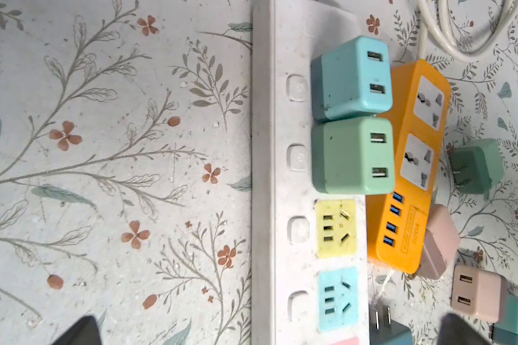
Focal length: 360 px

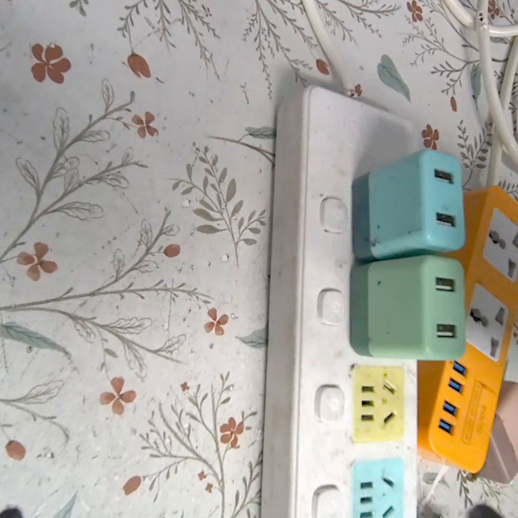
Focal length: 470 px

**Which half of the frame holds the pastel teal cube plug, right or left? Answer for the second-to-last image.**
right

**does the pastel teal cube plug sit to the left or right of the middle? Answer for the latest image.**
right

